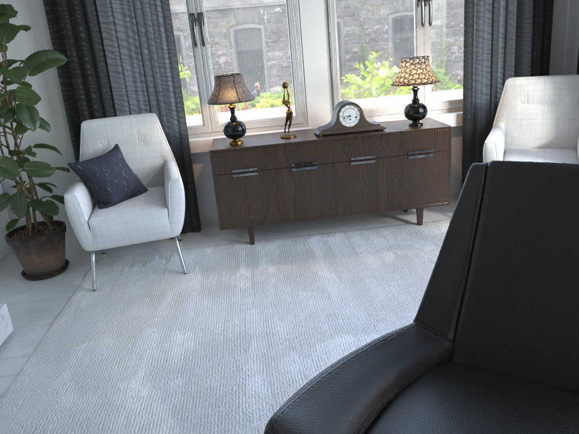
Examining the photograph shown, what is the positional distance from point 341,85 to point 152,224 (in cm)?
153

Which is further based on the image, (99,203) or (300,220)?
(300,220)

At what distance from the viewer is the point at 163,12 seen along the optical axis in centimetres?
292

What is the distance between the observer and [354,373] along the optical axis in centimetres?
113

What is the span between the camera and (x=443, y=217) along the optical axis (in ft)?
10.5

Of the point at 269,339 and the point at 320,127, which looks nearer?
the point at 269,339

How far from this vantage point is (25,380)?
6.29ft

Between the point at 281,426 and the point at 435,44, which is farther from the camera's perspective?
the point at 435,44

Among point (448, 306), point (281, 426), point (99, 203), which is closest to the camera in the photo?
point (281, 426)

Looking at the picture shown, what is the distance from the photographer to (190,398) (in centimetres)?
174

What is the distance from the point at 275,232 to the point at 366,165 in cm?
74

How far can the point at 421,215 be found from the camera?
10.1ft

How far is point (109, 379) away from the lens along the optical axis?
73.8 inches

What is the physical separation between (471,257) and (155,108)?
2.29 meters

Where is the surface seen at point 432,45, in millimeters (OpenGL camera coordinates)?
(929, 986, -3259)

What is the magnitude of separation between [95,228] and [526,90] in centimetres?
262

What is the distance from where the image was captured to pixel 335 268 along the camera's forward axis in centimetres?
262

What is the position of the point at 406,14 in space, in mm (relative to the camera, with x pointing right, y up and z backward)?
(743, 1162, -3189)

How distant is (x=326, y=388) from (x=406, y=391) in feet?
0.68

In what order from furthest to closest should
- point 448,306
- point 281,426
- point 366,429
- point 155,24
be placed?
point 155,24
point 448,306
point 366,429
point 281,426

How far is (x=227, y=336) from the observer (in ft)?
6.82

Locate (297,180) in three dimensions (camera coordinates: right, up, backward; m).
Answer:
(0.04, 0.10, -2.91)

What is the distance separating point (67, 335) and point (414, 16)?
8.83 feet
